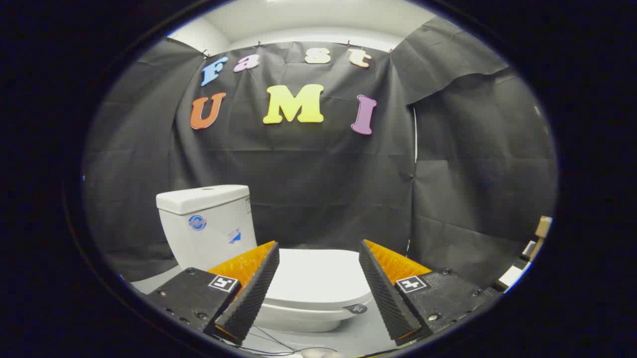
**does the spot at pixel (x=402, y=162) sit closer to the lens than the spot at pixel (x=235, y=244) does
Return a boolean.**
False

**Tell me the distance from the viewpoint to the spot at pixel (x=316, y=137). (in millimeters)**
Around 988 mm.

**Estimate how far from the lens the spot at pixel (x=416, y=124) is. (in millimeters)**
Around 846 mm.

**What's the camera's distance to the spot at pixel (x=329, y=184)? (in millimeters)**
I'd estimate 1070 mm.

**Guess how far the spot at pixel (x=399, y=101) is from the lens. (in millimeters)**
I'd say 875 mm.

